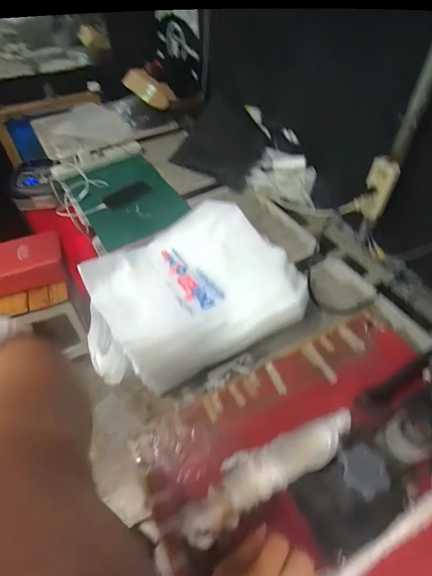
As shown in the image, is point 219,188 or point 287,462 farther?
point 219,188

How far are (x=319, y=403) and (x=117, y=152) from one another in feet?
3.807

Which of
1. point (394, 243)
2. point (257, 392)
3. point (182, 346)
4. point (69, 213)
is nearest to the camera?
point (257, 392)

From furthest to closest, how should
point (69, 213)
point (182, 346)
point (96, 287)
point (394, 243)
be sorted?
point (69, 213) > point (394, 243) > point (96, 287) > point (182, 346)

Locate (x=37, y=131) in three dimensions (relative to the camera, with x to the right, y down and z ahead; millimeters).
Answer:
(-802, -705, 1534)

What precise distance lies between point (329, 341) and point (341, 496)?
23.2 cm

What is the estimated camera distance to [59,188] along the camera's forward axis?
125.5cm

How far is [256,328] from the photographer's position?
0.700 meters

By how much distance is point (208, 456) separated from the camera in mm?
465

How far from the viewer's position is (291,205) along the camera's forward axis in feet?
3.446

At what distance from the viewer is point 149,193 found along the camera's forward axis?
3.775 ft

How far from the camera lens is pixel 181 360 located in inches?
26.28

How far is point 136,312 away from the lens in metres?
0.758

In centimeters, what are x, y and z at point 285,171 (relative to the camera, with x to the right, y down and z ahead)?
(21.9, -36.5, 107.1)

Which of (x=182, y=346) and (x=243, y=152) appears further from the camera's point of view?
(x=243, y=152)

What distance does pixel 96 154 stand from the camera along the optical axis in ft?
4.219

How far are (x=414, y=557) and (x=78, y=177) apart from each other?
1239 mm

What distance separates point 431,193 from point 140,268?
66.1 cm

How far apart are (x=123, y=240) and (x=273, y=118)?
68.0 centimetres

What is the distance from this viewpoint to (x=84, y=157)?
1330mm

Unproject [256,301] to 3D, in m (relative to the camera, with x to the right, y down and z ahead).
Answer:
(0.086, 0.028, 0.720)

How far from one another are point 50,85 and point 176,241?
122.2cm

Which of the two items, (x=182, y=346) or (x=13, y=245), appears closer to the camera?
(x=182, y=346)
